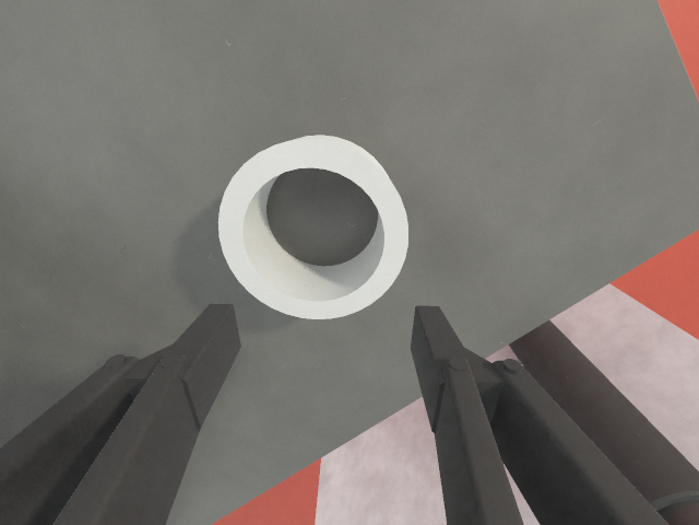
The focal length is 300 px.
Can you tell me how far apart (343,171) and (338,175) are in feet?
0.162

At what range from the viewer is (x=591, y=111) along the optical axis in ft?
0.579

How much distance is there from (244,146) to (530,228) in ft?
0.646

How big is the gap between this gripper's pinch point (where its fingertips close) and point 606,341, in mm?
600

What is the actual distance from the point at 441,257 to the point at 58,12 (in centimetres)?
26.3

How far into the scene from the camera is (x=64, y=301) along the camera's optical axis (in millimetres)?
238

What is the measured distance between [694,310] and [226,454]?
5.343ft

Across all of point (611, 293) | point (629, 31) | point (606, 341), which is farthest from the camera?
point (611, 293)

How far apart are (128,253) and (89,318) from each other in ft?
0.253

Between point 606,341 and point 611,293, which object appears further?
point 611,293

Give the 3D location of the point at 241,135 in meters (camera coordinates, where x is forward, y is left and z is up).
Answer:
(0.185, 0.066, 0.078)

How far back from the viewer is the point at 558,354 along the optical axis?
1.587ft

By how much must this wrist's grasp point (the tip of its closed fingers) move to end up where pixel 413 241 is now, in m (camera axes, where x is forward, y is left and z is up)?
(0.094, -0.055, 0.041)

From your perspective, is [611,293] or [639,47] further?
[611,293]

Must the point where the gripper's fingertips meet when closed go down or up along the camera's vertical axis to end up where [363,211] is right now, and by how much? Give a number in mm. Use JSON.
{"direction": "up", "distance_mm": 60}

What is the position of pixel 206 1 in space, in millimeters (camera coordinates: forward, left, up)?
(158, 75, 136)

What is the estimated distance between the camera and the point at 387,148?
0.187 m

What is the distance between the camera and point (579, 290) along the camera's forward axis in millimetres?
227

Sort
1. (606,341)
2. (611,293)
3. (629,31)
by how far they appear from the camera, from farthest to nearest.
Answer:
(611,293), (606,341), (629,31)

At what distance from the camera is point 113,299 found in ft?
0.776

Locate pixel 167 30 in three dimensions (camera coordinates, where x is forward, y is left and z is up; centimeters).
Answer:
(16.3, 9.8, 12.6)

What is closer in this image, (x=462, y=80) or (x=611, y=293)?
(x=462, y=80)

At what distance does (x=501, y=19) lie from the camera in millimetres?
159

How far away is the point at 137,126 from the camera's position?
18.4 cm

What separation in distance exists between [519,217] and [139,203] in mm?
257

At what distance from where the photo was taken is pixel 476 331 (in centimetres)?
24.5
